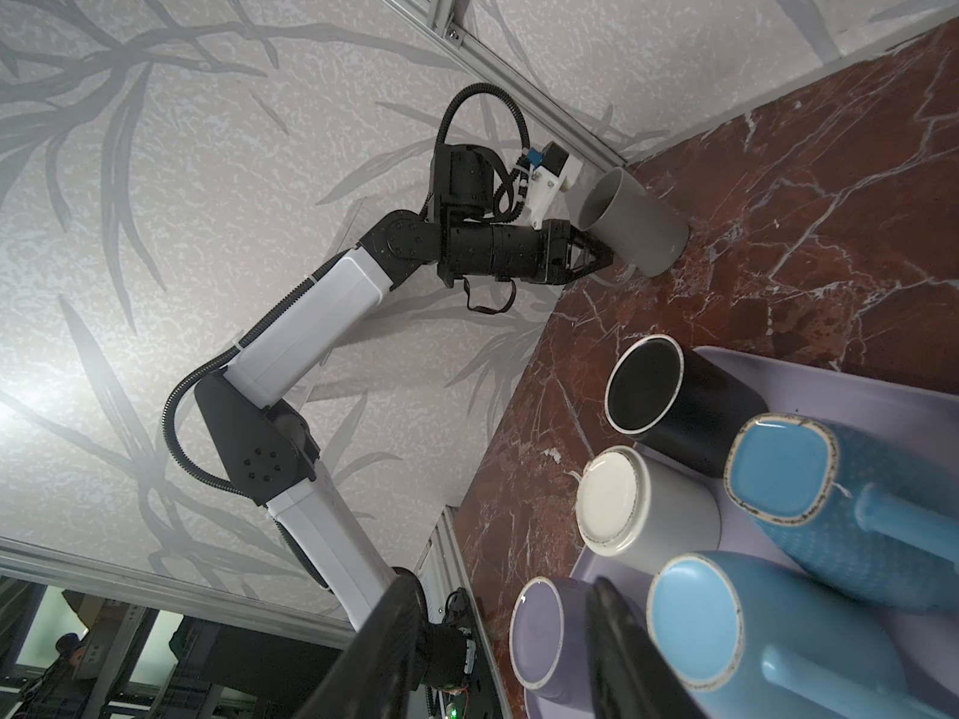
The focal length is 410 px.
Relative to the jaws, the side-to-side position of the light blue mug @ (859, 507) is fifteen centimetres right.
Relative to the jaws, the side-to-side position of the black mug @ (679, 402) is thirteen centimetres right.
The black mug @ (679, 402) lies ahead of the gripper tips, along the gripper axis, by eighteen centimetres.
